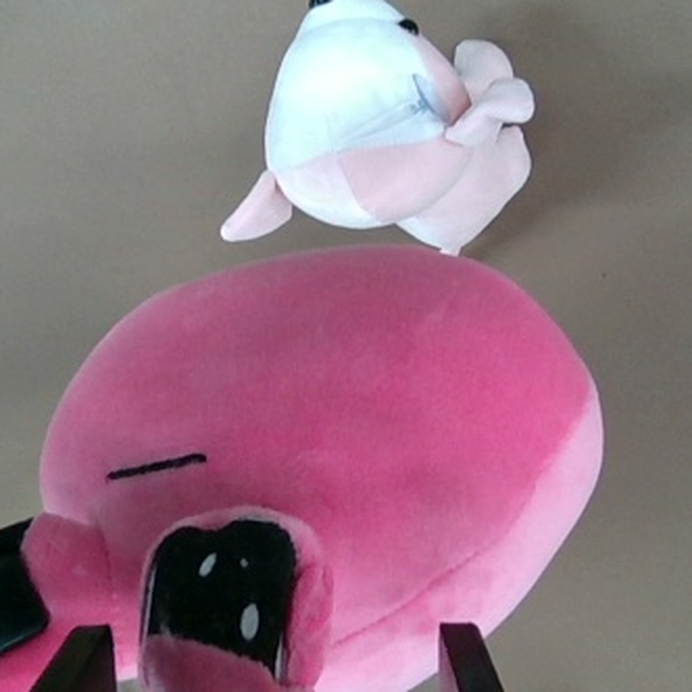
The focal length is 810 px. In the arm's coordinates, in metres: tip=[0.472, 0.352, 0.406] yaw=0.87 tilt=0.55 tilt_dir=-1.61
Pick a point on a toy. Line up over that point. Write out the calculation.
Toy: pixel (386, 401)
Where the gripper would land: (275, 655)
Error right in the picture ≈ 0.004 m
Error up in the picture ≈ 0.035 m
Picture right, in the arm's axes = (cos(yaw), sin(yaw)) = (cos(0.87), sin(0.87)) = (0.645, 0.764)
Picture up, in the arm's axes = (-sin(yaw), cos(yaw)) = (-0.764, 0.645)
Move = error right × picture right + error up × picture up = 0.004 × (0.645, 0.764) + 0.035 × (-0.764, 0.645) = (-0.024, 0.026) m
Goal = tip + move = (0.472, 0.352) + (-0.024, 0.026) = (0.448, 0.378) m
Length of the move = √((-0.024)² + 0.026²) = 0.035 m
Lined up before the move (within 0.02 m)? 0.035 ≥ 0.02, so no
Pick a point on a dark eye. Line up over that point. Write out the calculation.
Dark eye: pixel (224, 605)
Where the gripper would land: (275, 655)
Error right in the picture ≈ -0.011 m
Error up in the picture ≈ 0.010 m
Picture right, in the arm's axes = (cos(yaw), sin(yaw)) = (cos(0.87), sin(0.87)) = (0.645, 0.764)
Picture up, in the arm's axes = (-sin(yaw), cos(yaw)) = (-0.764, 0.645)
Move = error right × picture right + error up × picture up = -0.011 × (0.645, 0.764) + 0.010 × (-0.764, 0.645) = (-0.015, -0.002) m
Goal = tip + move = (0.472, 0.352) + (-0.015, -0.002) = (0.457, 0.350) m
Length of the move = √((-0.015)² + (-0.002)²) = 0.015 m
Lined up before the move (within 0.02 m)? 0.015 < 0.02, so yes
